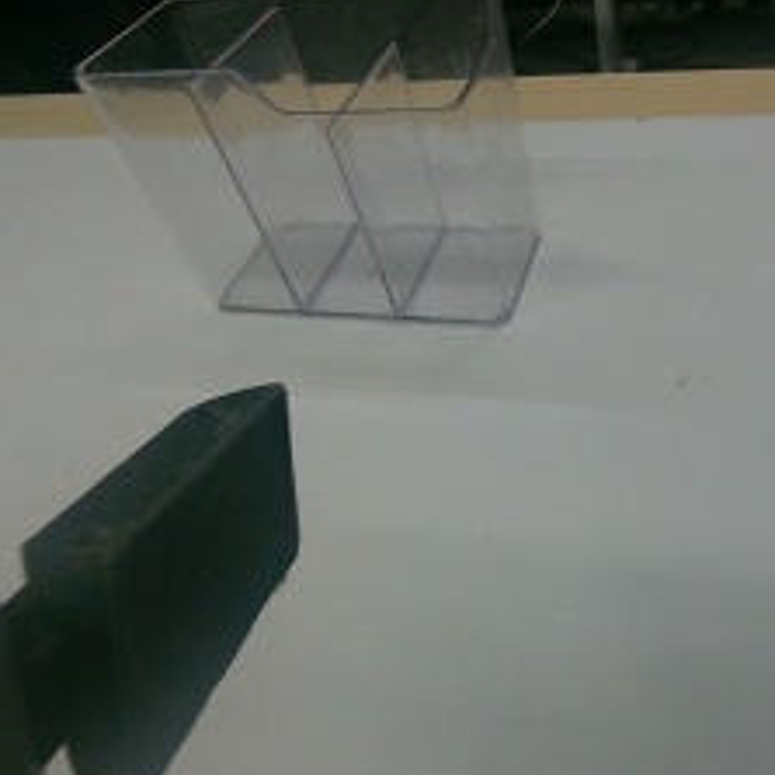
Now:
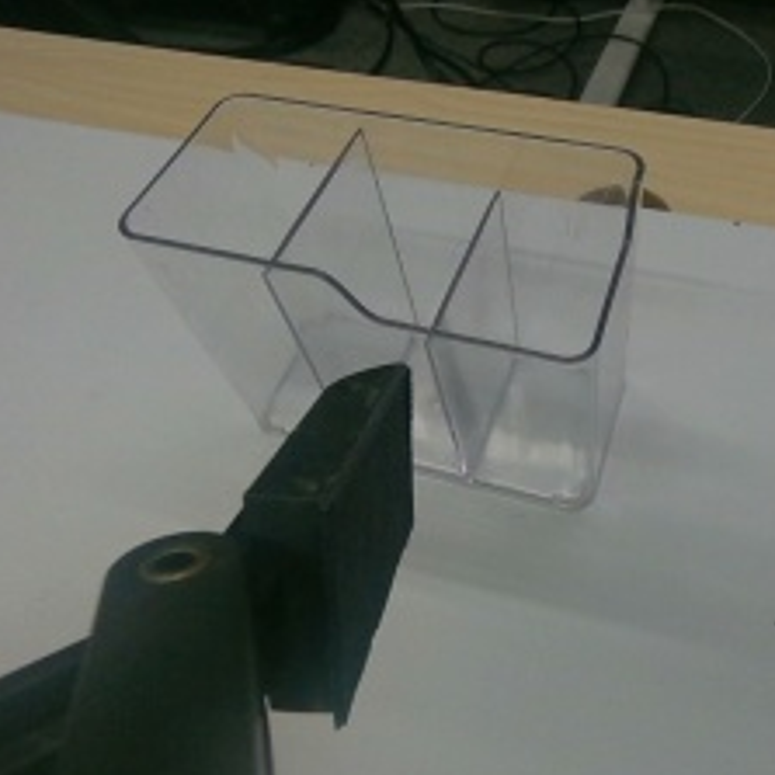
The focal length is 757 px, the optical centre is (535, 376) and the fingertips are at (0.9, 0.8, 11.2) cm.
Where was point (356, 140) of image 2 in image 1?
[274, 12]
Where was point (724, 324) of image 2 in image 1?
[632, 187]
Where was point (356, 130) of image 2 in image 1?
[273, 2]
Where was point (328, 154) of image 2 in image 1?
[250, 20]
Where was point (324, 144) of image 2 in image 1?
[251, 24]
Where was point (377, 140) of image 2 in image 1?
[293, 14]
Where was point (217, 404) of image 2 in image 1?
[182, 299]
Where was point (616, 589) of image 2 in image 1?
[533, 378]
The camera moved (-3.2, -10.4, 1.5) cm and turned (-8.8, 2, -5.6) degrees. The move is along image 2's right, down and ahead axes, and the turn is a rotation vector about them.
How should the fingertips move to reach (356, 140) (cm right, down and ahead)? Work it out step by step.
Same point in image 1: (274, 12)
Lens distortion: small
With the camera's turn undone = (274, 12) rotated by (8.8, -2, 5.6) degrees = (264, -179)
Disparity in y = -179 − 140 = -319 px
Pixels from centre = -179 − 376 = -555 px
Depth = (focal length × move down − pixels from centre × move ahead) ÷ disparity = (757 × (-10.4) − (-555) × 1.5) ÷ (-319) = (-7872.8 − (-832.5)) ÷ (-319) = -7040.3 ÷ (-319) = 22.1 cm
Right of the camera = (x − centre x) × depth ÷ focal length = (356 − 535) × 22.1 ÷ 757 = -5.2 cm
Down from the camera = (y − centre y) × depth ÷ focal length = (140 − 376) × 22.1 ÷ 757 = -6.9 cm
Offset = (right, down, depth) − fingertips = (-5.2, -6.9, 22.1) − (0.9, 0.8, 11.2) = (-6.1, -7.7, 10.9) cm
Would closing now pinch that exact spot? no
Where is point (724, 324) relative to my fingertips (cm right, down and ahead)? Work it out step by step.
Same point in image 1: (632, 187)
Lens distortion: small
With the camera's turn undone = (632, 187) rotated by (8.8, -2, 5.6) degrees = (634, 69)
Disparity in y = 69 − 324 = -255 px
Pixels from centre = 69 − 376 = -307 px
Depth = (focal length × move down − pixels from centre × move ahead) ÷ disparity = (757 × (-10.4) − (-307) × 1.5) ÷ (-255) = (-7872.8 − (-460.5)) ÷ (-255) = -7412.3 ÷ (-255) = 29.1 cm
Right of the camera = (x − centre x) × depth ÷ focal length = (724 − 535) × 29.1 ÷ 757 = 7.3 cm
Down from the camera = (y − centre y) × depth ÷ focal length = (324 − 376) × 29.1 ÷ 757 = -2.0 cm
Offset = (right, down, depth) − fingertips = (7.3, -2.0, 29.1) − (0.9, 0.8, 11.2) = (6.4, -2.8, 17.9) cm
Would closing now pinch that exact spot? no
